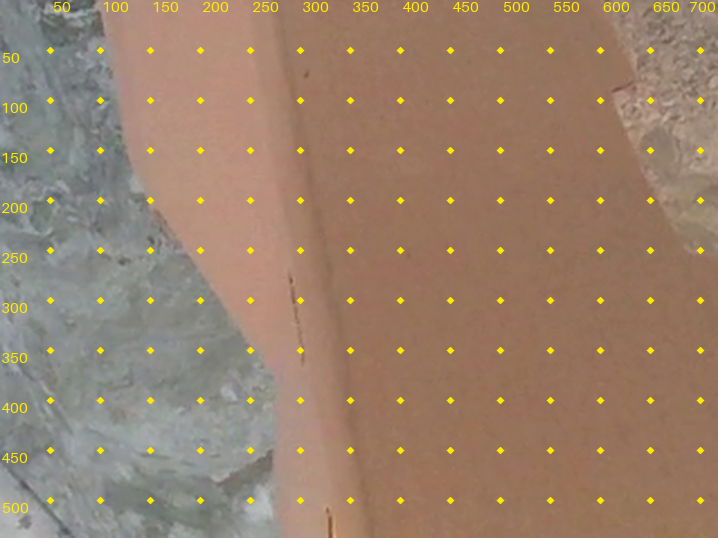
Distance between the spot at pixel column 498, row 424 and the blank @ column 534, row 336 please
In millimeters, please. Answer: 10 millimetres
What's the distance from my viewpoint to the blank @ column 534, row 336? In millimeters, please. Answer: 87 millimetres
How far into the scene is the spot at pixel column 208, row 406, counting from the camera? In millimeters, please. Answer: 450 millimetres
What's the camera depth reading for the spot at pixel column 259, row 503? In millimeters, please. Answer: 471 millimetres
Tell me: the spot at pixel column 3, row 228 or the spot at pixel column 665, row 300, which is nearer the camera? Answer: the spot at pixel column 665, row 300
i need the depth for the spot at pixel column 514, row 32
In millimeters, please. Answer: 108 millimetres
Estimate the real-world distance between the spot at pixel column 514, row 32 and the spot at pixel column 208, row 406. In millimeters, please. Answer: 369 millimetres
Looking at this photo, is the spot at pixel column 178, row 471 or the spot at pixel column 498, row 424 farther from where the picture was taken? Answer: the spot at pixel column 178, row 471
